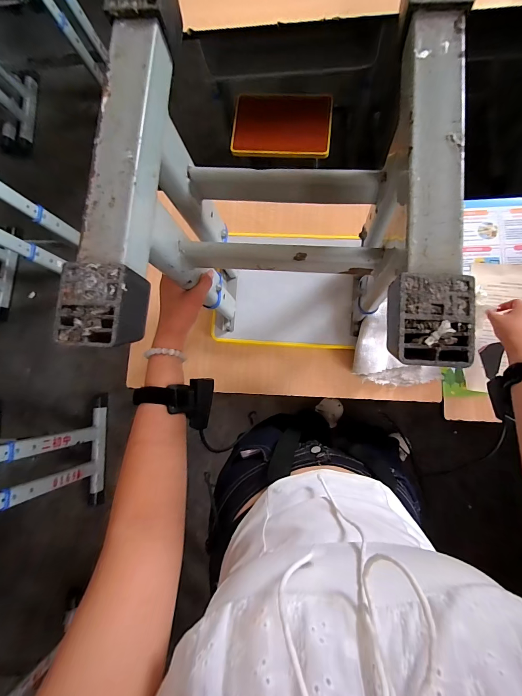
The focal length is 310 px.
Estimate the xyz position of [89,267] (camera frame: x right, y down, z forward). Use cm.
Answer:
(-12.8, -6.2, 24.3)

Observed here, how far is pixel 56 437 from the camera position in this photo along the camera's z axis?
1.171 metres

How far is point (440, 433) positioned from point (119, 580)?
52.70 inches

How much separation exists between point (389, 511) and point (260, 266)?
0.323 m

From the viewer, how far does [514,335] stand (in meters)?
0.451

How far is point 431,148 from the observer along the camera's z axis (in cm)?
21.7

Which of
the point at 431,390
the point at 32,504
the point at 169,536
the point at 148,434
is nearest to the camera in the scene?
the point at 169,536

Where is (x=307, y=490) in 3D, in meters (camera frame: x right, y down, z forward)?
(0.059, 0.170, 0.366)

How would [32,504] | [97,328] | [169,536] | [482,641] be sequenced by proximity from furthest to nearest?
[32,504], [169,536], [97,328], [482,641]

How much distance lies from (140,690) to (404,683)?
0.161m

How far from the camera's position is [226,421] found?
1.288 m

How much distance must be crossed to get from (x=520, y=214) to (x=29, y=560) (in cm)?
205.8

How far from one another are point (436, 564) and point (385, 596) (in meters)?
0.056

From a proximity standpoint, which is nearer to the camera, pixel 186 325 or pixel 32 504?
pixel 186 325

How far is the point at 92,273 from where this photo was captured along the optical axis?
0.794 ft

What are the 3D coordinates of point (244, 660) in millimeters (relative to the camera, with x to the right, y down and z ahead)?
(-7, 171, 173)

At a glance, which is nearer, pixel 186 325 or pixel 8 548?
pixel 186 325

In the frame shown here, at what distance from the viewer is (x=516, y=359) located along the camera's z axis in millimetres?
425

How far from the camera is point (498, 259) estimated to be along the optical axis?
59.0 centimetres

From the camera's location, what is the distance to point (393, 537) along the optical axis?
294 millimetres

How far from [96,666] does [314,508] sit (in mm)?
212

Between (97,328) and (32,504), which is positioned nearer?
(97,328)

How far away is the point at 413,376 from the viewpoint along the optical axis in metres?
0.574
